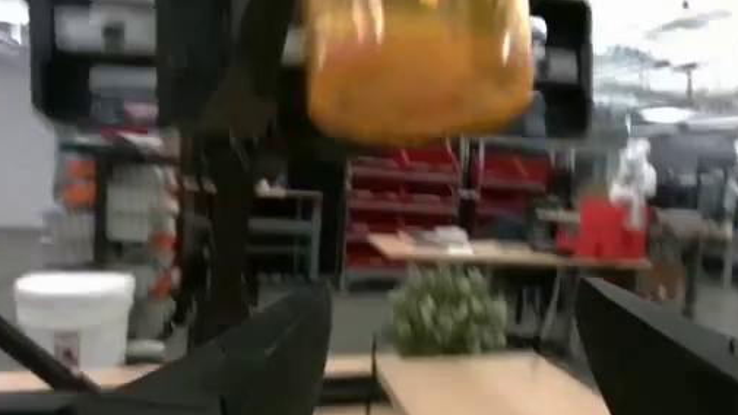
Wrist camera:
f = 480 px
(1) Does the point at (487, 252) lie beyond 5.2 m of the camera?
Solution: no
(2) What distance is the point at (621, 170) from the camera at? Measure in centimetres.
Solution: Depth: 320 cm.
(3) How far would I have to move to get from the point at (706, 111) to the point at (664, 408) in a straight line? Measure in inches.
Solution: 226 in
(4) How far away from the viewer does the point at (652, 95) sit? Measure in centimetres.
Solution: Maybe 481 cm.
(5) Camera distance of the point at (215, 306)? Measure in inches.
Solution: The camera is 26 in from the point at (215, 306).
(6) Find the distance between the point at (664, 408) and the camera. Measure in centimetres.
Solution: Depth: 7 cm.
